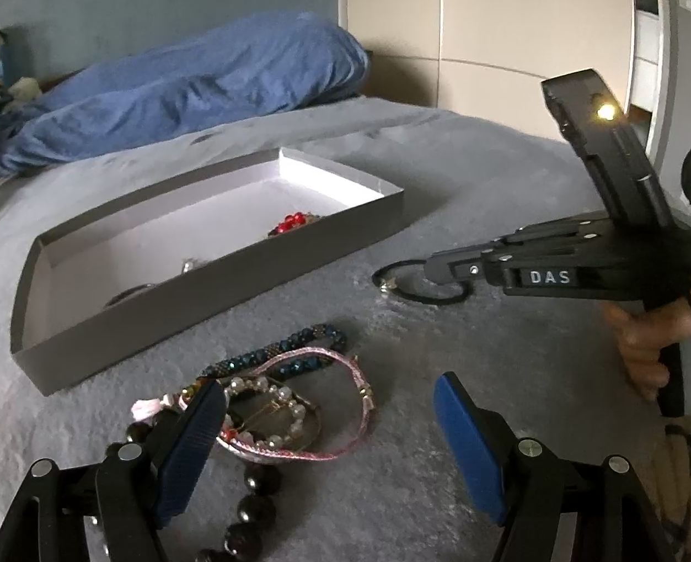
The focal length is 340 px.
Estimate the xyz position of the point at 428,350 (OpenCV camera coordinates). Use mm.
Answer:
(43, 35, 169)

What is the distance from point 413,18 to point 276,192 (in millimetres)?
1611

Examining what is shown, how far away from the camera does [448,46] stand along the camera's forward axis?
48.74 inches

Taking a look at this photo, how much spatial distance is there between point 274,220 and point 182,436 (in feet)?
0.779

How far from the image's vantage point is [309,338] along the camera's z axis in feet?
0.576

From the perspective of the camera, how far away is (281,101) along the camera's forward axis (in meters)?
0.924

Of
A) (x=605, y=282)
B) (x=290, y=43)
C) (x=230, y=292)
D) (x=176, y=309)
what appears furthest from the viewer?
(x=290, y=43)

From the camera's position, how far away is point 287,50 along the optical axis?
0.905 m

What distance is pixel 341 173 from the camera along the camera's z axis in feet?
1.036

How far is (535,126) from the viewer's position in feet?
3.557

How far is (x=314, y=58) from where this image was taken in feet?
2.982

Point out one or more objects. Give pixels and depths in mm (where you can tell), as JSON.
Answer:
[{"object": "black cord bracelet", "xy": [408, 289]}, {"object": "blue duvet", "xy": [199, 78], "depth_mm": 860}, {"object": "wardrobe", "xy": [496, 12]}, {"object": "red bead bracelet", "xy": [289, 223]}, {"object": "grey box lid", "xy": [199, 309], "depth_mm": 181}]

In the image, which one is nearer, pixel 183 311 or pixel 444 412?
pixel 444 412

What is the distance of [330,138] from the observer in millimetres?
566

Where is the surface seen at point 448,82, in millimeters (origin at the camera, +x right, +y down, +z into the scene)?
(485, -927, 1342)

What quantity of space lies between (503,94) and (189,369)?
1470mm

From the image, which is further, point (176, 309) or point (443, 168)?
point (443, 168)

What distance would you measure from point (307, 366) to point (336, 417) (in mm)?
31
